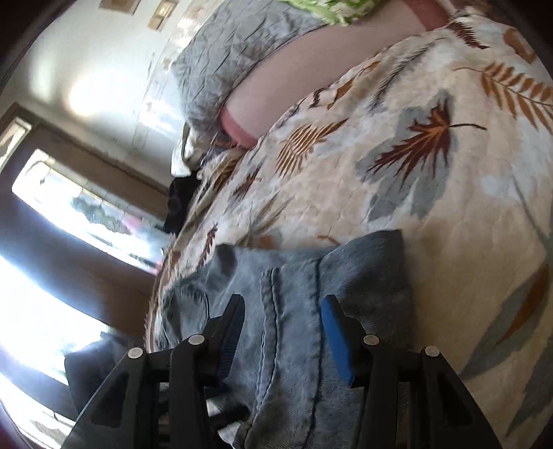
- Camera-to-point at (153, 344) range? [cm] Answer in JSON.
- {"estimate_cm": 56.2}
- Please tell me the depth of the jeans @ (297, 296) as seen from the camera. [cm] Answer in JSON.
- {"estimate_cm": 16.9}
- Which lies at a shorter distance from the camera: the point at (119, 296) or the point at (227, 194)? Answer in JSON.
- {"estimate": "point at (227, 194)"}
- camera to the point at (375, 261) distance pls
[cm] Answer in JSON.
- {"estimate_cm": 12.3}
